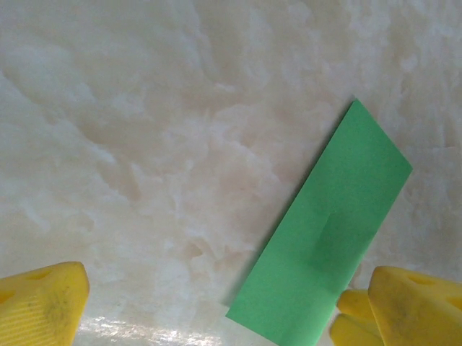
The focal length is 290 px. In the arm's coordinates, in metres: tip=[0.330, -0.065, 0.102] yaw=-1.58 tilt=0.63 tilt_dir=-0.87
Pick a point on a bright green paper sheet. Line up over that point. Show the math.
Bright green paper sheet: at (308, 262)
Where the gripper would land: (157, 223)
Error right in the picture ≈ 0.120 m
Error up in the picture ≈ -0.044 m
Picture right, in the arm's axes = (cos(yaw), sin(yaw)) = (cos(-1.58), sin(-1.58)) = (-0.009, -1.000)
Picture up, in the arm's axes = (-sin(yaw), cos(yaw)) = (1.000, -0.009)
Move = error right * picture right + error up * picture up = 0.120 * (-0.009, -1.000) + (-0.044) * (1.000, -0.009) = (-0.045, -0.120) m
Goal = tip + move = (0.330, -0.065) + (-0.045, -0.120) = (0.285, -0.185) m
Length of the move = sqrt((-0.045)^2 + (-0.120)^2) = 0.128 m
Already lined up (within 0.02 m)? 0.128 >= 0.02, so no
